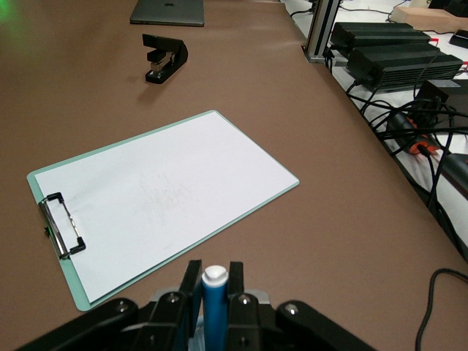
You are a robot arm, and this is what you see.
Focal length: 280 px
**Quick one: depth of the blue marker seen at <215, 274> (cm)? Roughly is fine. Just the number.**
14

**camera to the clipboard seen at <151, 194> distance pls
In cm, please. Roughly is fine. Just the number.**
37

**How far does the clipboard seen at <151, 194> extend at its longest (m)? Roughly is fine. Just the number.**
0.31

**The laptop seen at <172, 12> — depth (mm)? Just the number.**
861

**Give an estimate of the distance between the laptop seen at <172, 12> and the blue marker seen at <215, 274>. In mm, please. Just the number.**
926

